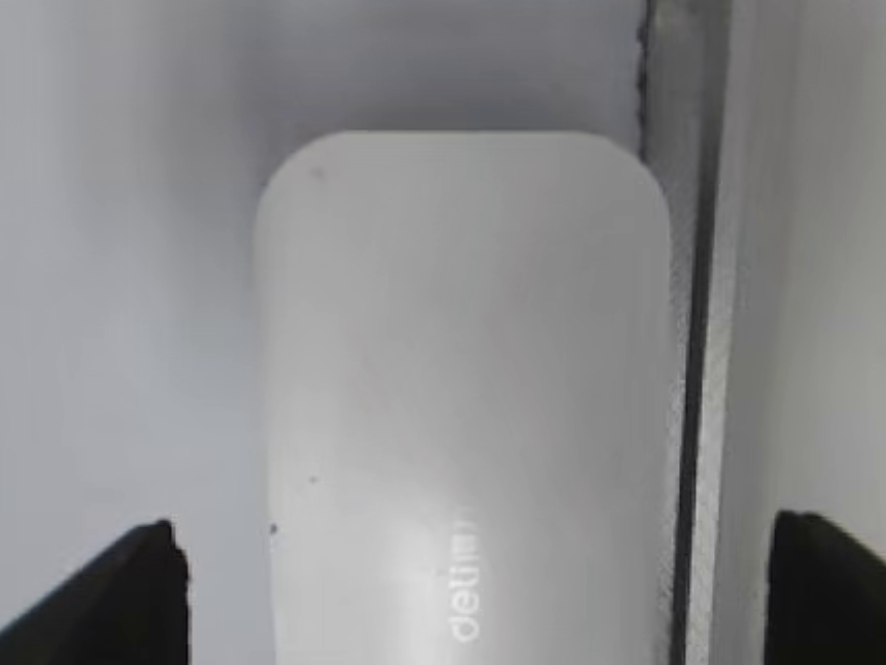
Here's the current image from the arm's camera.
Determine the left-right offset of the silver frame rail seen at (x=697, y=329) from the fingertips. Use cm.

Right 4 cm.

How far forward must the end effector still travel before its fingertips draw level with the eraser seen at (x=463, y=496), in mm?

About 40 mm.

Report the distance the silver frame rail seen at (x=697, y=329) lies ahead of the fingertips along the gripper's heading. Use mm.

About 77 mm.

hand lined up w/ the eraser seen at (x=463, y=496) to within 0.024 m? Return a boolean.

True

